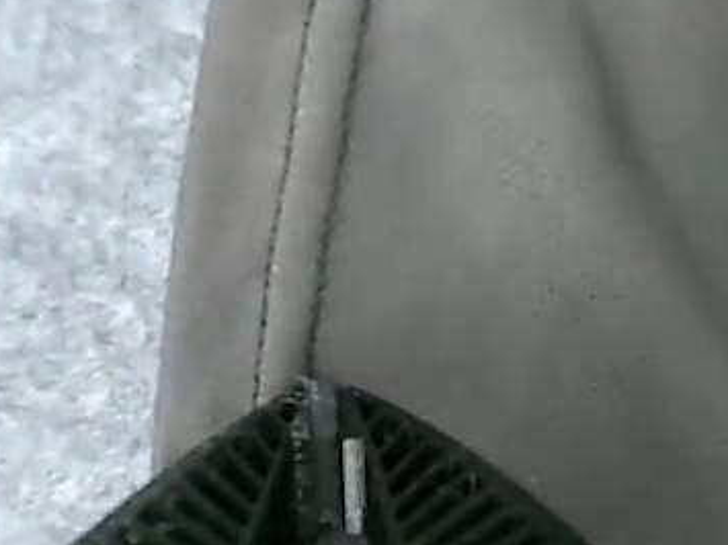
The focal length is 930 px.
From where the picture was taken, point column 649, row 369 is about thirteen centimetres away.
From where the picture was taken, point column 318, row 263 is about twelve centimetres away.
Relative to the camera, point column 83, row 328 sits at a depth of twelve centimetres.
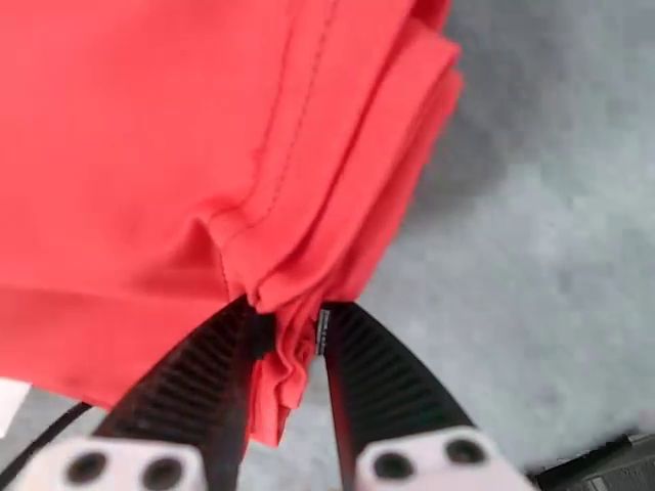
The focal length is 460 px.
From where the picture was taken, point column 604, row 210 is about twelve centimetres away.
From where the picture was taken, point column 600, row 256 is about twelve centimetres away.
Relative to the camera, point column 621, row 29 sits at a depth of ten centimetres.
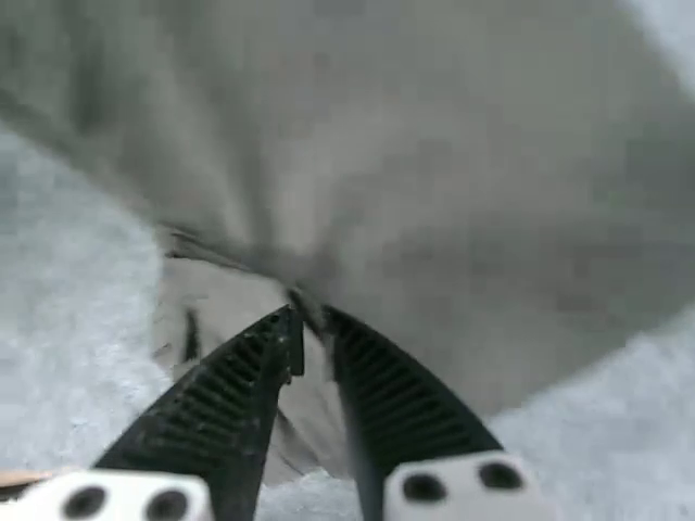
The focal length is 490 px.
From where the picture was taken, point column 77, row 326 is about twenty centimetres away.
From where the picture was taken, point column 22, row 84 is about sixteen centimetres away.
Relative to the camera, point column 57, row 257 sits at a depth of nineteen centimetres.
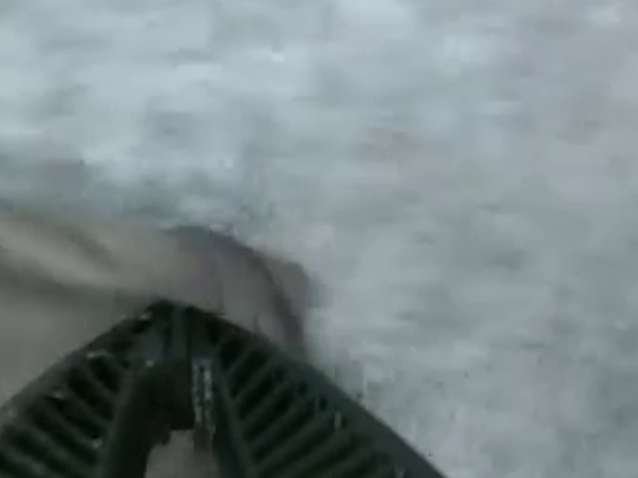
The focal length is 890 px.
From where the picture was taken, point column 513, row 453 is about fourteen centimetres away.
From where the picture was taken, point column 89, row 261 is about twelve centimetres away.
Relative to the camera, point column 63, row 381 sits at a depth of eleven centimetres.
